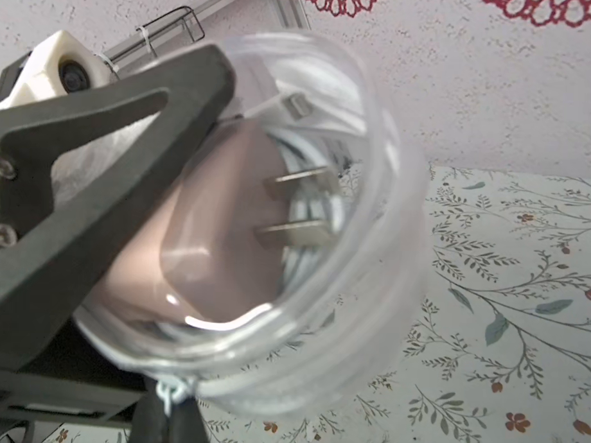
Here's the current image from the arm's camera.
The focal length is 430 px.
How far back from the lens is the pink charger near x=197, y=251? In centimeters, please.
8.7 cm.

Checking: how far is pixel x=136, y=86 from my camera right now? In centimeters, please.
10.7 cm.

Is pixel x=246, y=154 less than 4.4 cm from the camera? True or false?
False.

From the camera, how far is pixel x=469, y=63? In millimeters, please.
666 mm.

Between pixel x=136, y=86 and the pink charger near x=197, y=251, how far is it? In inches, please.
2.0 in.

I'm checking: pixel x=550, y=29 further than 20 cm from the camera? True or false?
True.

